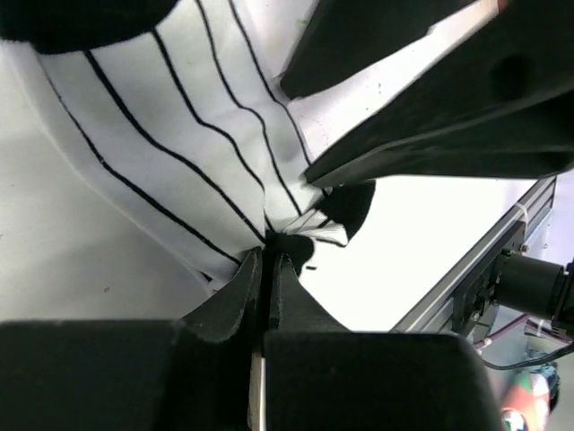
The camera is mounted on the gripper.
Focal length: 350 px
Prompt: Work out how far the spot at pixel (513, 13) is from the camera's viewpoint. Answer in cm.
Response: Approx. 5.7 cm

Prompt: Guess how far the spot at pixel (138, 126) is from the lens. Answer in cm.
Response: Approx. 11.1 cm

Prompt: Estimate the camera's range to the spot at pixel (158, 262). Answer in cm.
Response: Approx. 12.9 cm

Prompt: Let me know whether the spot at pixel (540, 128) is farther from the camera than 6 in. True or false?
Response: False

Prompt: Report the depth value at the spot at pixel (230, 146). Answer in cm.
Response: Approx. 13.1 cm

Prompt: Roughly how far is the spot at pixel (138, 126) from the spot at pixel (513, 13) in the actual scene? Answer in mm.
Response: Approx. 100 mm

